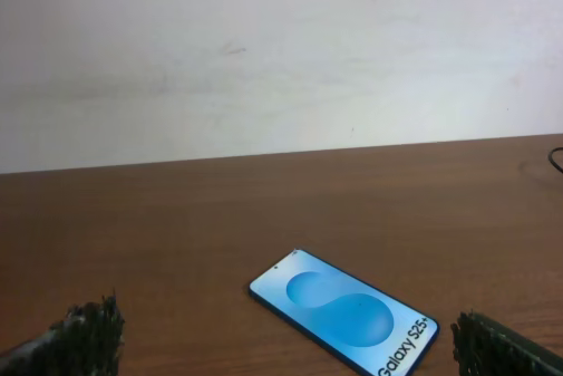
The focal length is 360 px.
Can u tell how long the phone at pixel (372, 330) is
A rough figure will do.
Answer:
156 millimetres
